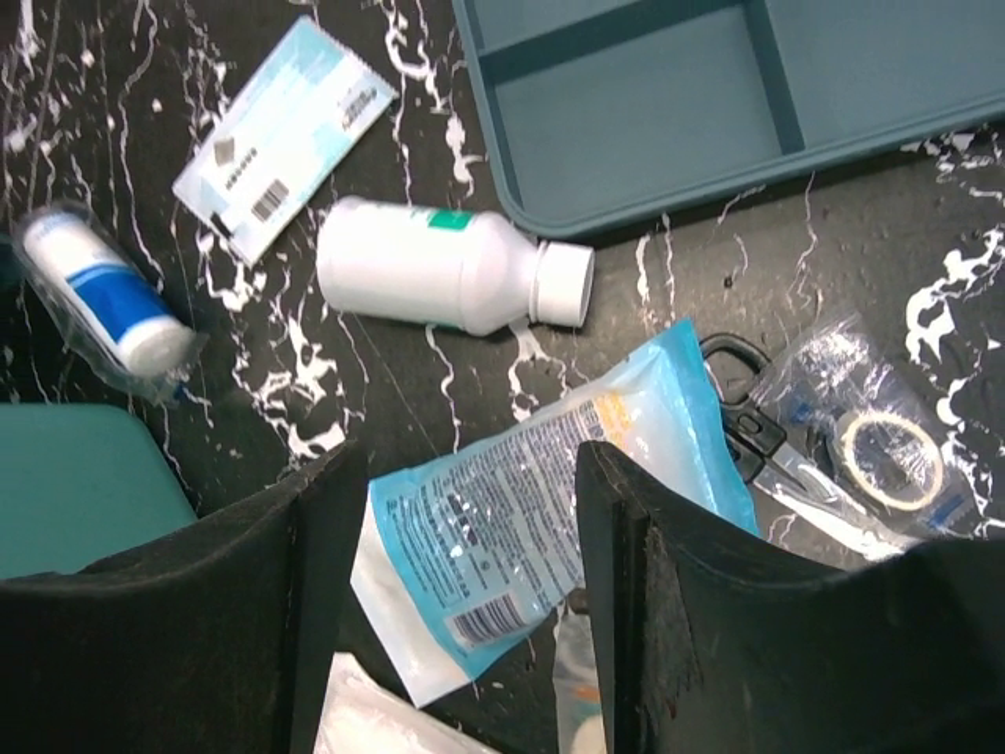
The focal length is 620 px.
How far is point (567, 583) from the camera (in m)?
0.22
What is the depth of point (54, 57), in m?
0.31
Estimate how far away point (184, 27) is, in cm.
29.1
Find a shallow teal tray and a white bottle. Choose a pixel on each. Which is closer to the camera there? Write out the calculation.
Shallow teal tray: at (625, 110), depth ≈ 24.6 cm
White bottle: at (462, 270), depth ≈ 21.6 cm
Comparison: 21.6 < 24.6
Closer to the camera: white bottle
